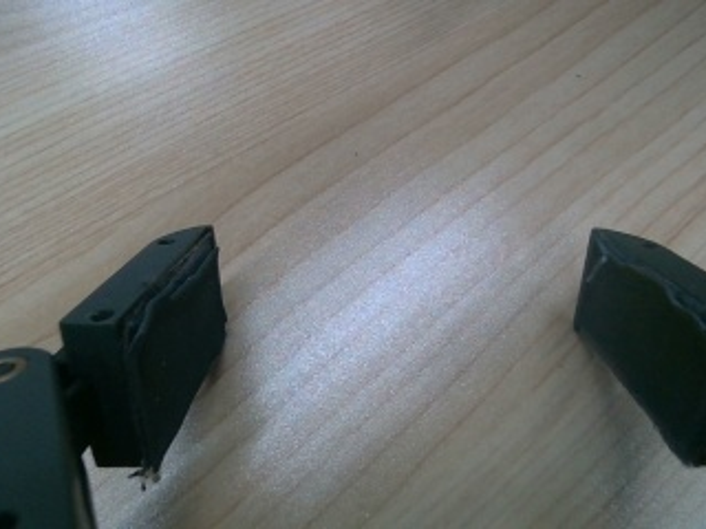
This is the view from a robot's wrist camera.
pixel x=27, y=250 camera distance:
114 mm
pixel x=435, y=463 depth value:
93 mm
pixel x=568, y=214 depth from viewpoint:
116 mm
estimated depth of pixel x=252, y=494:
91 mm
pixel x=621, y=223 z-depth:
115 mm
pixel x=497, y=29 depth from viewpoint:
143 mm
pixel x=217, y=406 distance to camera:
98 mm
